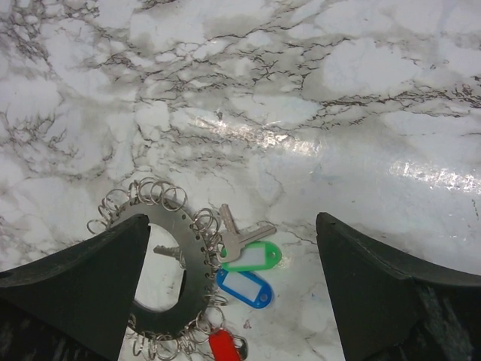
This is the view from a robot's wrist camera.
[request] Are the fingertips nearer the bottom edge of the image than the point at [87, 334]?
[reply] no
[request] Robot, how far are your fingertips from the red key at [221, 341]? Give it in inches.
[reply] approximately 6.3 in
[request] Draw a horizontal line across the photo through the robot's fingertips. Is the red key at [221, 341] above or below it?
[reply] below
